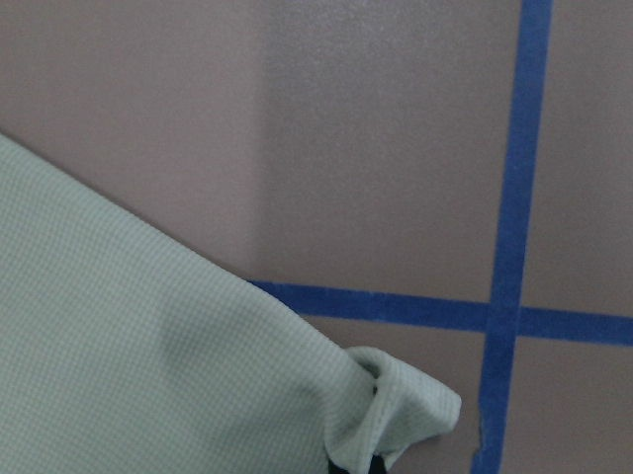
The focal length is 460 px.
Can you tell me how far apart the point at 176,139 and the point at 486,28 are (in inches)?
4.31

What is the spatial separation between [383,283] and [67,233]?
0.106m

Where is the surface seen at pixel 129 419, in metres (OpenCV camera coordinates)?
(-0.062, 0.060, 0.149)

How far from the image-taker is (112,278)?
14.8 centimetres

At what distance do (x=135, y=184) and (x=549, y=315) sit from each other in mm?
146

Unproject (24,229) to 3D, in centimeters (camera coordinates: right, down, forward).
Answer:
(-9.7, -0.2, 15.2)

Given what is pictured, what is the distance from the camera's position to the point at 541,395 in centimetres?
15.4

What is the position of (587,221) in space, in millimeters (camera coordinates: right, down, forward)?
(90, -5, 151)

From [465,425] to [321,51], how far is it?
0.135m

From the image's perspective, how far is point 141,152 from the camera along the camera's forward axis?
15.4cm

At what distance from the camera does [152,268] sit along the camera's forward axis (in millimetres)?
147

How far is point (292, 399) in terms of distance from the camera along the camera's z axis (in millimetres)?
142

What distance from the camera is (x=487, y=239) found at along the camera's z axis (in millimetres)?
153

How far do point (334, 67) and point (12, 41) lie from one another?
110mm

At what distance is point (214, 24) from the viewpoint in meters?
0.153

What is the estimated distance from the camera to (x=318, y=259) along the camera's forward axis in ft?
0.505

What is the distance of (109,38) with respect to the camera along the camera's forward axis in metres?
0.154

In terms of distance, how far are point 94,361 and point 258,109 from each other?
0.099m
